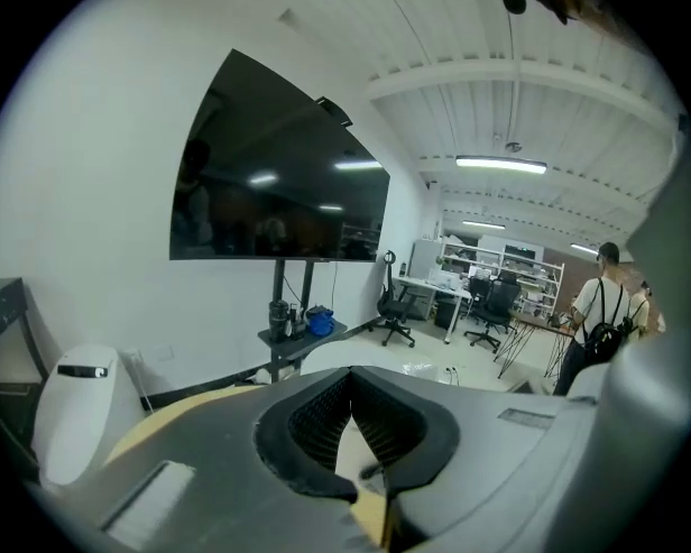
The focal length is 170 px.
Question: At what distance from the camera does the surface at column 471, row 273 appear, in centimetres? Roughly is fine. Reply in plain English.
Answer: The depth of the surface at column 471, row 273 is 349 centimetres.

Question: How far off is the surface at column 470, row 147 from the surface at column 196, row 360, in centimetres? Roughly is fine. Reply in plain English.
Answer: Going straight from the surface at column 196, row 360 to the surface at column 470, row 147 covers 362 centimetres.

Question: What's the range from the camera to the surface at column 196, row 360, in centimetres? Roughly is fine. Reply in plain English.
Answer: The estimated depth of the surface at column 196, row 360 from the camera is 75 centimetres.

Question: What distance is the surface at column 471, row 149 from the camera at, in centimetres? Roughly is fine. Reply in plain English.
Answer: The surface at column 471, row 149 sits 174 centimetres from the camera.

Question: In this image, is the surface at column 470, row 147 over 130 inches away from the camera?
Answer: nope

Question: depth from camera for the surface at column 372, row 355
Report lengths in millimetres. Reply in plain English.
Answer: The distance from the camera to the surface at column 372, row 355 is 203 millimetres.

